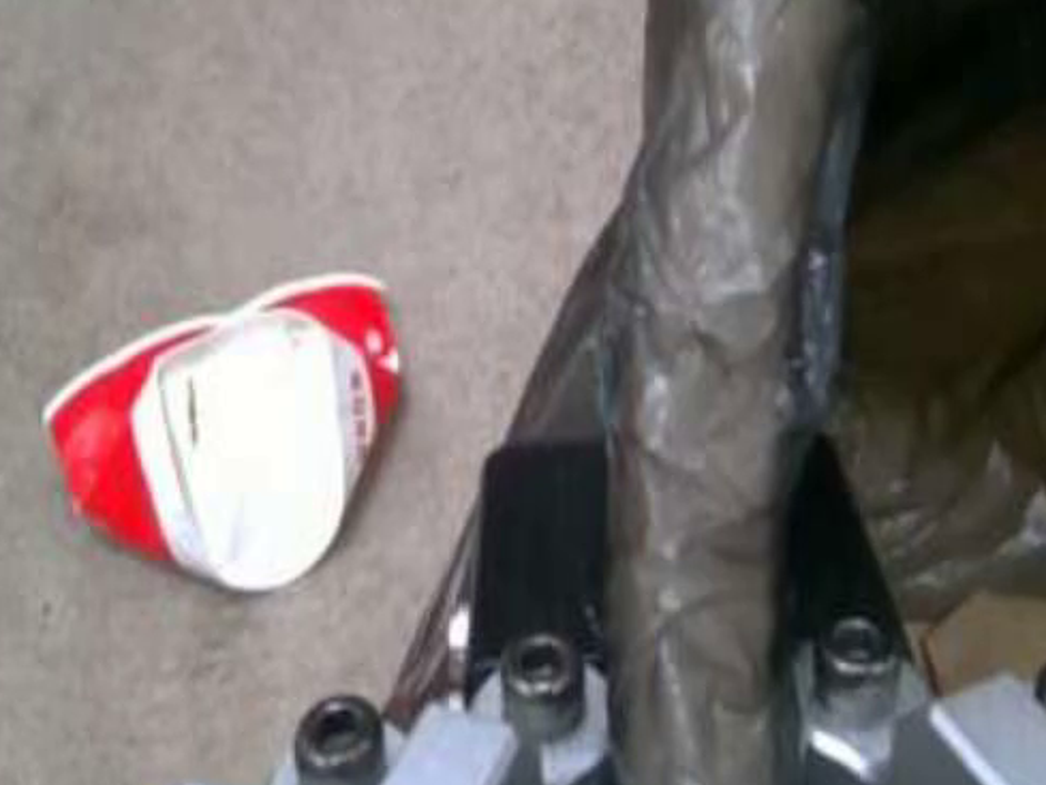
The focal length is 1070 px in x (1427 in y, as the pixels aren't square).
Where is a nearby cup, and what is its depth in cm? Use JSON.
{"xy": [234, 426], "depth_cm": 46.0}
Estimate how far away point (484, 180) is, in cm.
60.0
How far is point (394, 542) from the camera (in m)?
0.479
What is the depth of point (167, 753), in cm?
42.5
